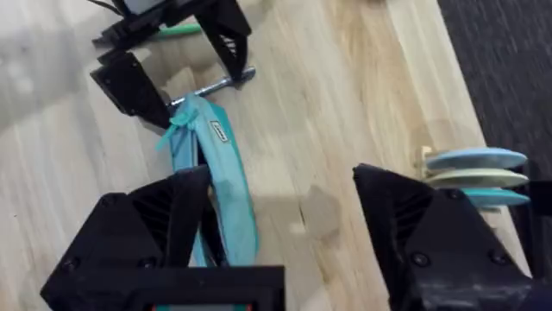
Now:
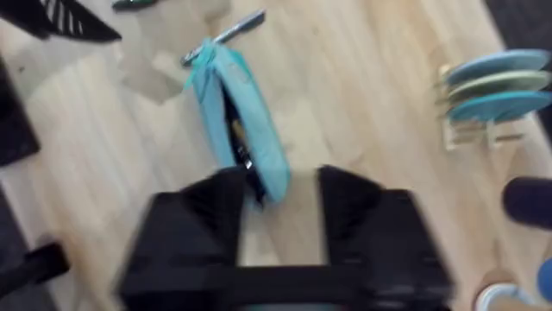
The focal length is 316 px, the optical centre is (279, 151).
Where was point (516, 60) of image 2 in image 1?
[495, 159]
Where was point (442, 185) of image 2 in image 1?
hidden
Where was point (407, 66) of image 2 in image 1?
[390, 142]
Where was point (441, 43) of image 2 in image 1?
[425, 123]
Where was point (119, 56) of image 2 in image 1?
[92, 94]
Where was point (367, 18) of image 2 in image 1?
[356, 89]
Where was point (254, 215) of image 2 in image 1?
hidden
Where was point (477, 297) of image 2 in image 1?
out of view
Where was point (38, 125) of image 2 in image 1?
out of view
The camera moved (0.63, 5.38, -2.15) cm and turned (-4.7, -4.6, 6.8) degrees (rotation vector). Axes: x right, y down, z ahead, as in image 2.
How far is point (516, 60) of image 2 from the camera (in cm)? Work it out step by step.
In image 1: (495, 159)
Lens distortion: small
Corrected for the turn = (495, 159) rotated by (4.7, 4.6, -6.8) degrees = (533, 104)
Parallax in y = 104 - 60 = 44 px
Pixels from centre = 104 - 151 = -47 px
Depth = (focal length * move down - pixels from centre * move ahead) / parallax = (316 * 5.38 - (-47) * (-2.15)) / 44 = (1700.08 - 101.05) / 44 = 1599.03 / 44 = 36.3 cm
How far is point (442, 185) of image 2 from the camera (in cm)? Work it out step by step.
In image 1: hidden, so can't triangulate
Estimated depth: about 47.3 cm
